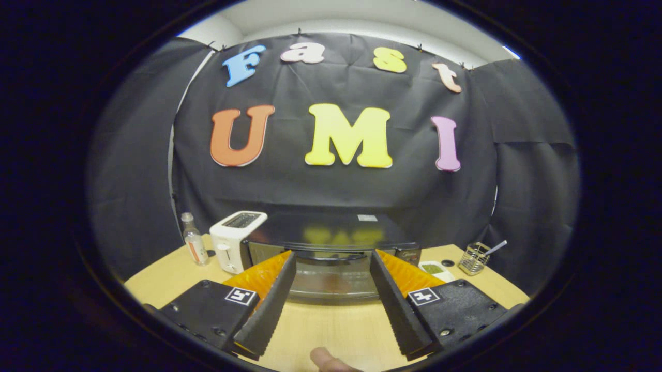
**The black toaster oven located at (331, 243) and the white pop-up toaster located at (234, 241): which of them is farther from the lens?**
the white pop-up toaster

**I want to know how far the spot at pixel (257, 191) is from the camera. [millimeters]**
608 millimeters

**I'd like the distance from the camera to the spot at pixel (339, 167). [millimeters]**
635 millimeters

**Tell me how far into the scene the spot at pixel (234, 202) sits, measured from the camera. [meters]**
0.597 meters

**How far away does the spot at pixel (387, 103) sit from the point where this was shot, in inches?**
24.6 inches

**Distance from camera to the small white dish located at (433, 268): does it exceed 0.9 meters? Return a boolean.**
false

